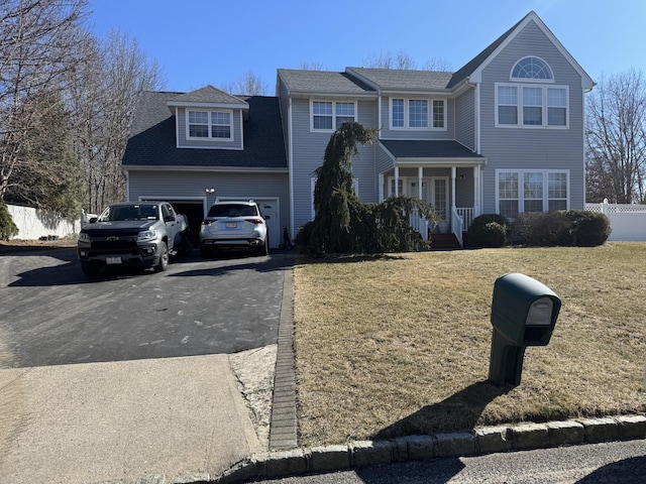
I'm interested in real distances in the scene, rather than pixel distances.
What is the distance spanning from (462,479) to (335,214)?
9.51 meters

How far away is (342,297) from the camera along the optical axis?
753 cm

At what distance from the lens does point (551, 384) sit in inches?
166

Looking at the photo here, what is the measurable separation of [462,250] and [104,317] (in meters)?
11.1

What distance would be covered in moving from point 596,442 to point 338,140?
10.3 metres

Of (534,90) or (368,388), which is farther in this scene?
(534,90)

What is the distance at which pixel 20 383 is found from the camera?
14.7 ft

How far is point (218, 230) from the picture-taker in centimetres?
1244

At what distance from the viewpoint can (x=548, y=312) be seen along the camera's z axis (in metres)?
3.67

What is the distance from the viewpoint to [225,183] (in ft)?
60.0

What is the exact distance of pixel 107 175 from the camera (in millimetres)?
34125

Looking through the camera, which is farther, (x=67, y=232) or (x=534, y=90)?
(x=67, y=232)

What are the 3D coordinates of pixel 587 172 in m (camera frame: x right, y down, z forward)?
(25.15, -6.56, 40.81)

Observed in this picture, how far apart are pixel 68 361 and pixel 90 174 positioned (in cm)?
3220

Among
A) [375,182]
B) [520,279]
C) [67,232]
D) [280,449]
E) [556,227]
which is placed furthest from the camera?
[67,232]

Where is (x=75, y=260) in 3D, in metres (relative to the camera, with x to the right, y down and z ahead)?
(-7.51, 0.57, 13.02)

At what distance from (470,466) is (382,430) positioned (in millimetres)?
698

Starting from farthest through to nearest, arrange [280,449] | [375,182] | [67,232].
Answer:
[67,232] > [375,182] > [280,449]

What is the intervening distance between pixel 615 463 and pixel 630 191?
44.5 meters

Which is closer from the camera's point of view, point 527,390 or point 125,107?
point 527,390

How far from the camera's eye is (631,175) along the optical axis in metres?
39.0

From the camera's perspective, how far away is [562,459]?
10.9 ft

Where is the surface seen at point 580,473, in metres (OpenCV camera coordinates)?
(1.88, 1.69, 3.13)
